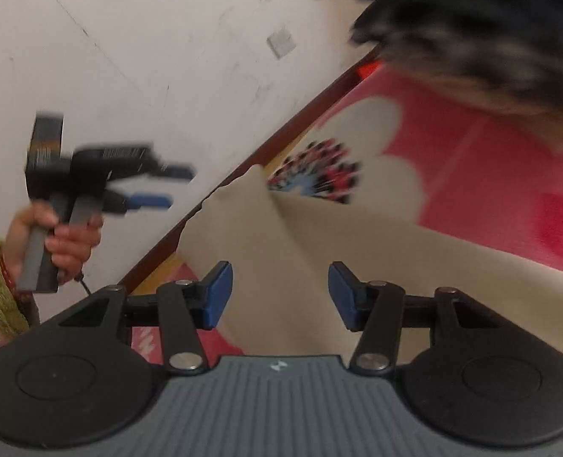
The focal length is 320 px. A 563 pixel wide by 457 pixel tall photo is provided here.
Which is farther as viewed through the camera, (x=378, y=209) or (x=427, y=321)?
(x=378, y=209)

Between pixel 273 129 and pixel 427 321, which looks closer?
pixel 427 321

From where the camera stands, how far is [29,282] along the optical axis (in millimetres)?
232

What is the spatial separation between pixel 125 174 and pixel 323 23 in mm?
1016

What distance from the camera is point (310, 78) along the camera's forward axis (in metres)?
1.071

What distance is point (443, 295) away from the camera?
0.300 feet

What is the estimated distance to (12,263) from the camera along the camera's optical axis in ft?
0.804

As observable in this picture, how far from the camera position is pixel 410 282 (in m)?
0.209

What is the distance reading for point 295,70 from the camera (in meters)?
1.031

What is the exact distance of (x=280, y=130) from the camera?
1135 mm

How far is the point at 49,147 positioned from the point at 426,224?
1.197 feet

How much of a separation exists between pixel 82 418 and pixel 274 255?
0.245m

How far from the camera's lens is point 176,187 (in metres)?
1.067

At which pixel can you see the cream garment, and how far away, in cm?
(316,240), 26.9 cm

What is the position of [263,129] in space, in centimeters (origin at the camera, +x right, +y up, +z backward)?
(-6.6, 35.9, -110.4)

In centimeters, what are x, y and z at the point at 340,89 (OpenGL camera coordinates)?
(23.3, 54.7, -114.9)

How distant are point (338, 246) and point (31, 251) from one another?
0.970 feet
